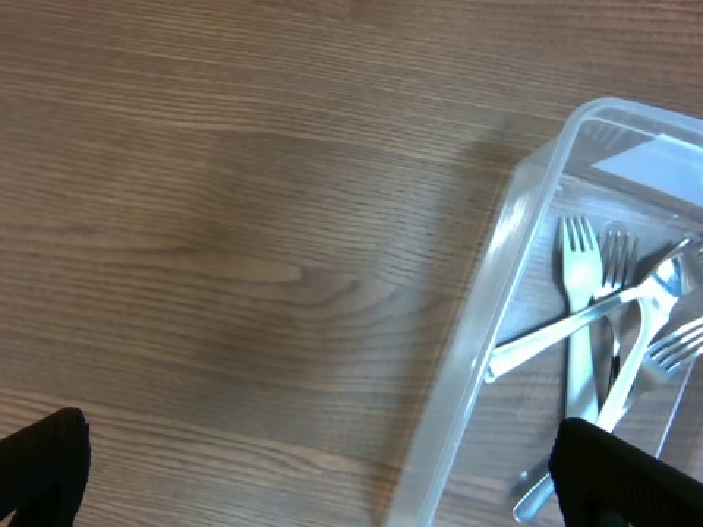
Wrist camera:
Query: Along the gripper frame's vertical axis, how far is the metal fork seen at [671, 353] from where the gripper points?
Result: Down by 125 mm
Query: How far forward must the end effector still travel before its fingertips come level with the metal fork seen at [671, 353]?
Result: 194 mm
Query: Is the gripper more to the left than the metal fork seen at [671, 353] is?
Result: Yep
